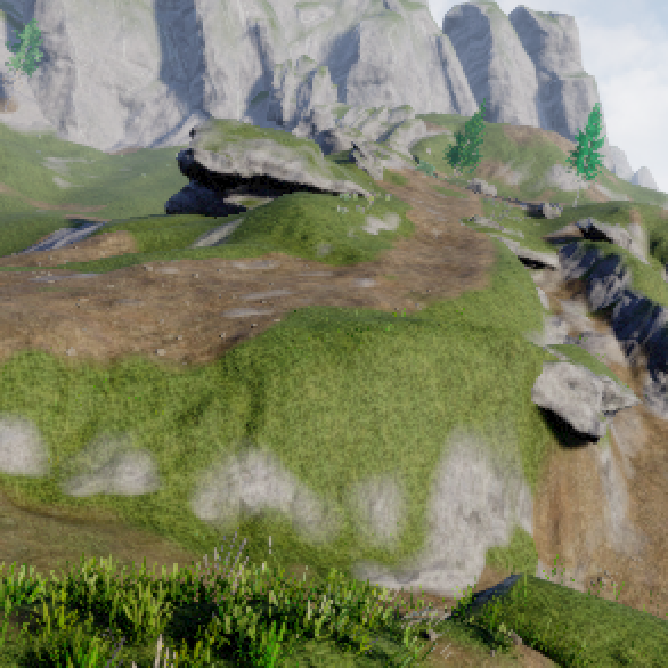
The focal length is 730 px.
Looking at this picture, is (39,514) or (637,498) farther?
(637,498)

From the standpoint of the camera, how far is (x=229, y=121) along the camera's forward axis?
5604cm

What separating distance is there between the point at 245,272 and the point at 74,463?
46.6 feet

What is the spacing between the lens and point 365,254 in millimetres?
39981

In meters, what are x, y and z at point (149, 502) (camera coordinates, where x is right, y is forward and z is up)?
(-4.69, 22.46, -4.31)

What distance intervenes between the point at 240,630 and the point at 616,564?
20.2 m

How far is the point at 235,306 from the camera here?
2992cm

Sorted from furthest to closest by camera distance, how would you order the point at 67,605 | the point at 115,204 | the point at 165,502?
the point at 115,204 > the point at 165,502 > the point at 67,605

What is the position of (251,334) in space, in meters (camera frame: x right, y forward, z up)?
(-2.64, 27.11, 0.19)

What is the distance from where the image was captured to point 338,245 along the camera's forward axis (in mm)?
40775

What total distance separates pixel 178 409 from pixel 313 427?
161 inches

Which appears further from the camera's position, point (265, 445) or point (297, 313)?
point (297, 313)

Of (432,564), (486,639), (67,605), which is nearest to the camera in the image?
(67,605)

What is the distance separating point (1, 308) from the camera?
1025 inches

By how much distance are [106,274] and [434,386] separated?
1503cm

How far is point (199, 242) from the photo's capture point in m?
44.0

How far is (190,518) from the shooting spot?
73.9 feet

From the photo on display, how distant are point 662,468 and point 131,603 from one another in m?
26.2

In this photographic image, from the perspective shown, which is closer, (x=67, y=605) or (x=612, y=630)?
(x=67, y=605)

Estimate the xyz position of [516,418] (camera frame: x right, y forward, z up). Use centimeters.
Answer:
(690, 2740, -308)

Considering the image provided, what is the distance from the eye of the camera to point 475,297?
35.5 m

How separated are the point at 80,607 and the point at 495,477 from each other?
56.1 ft

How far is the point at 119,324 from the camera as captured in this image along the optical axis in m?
27.4
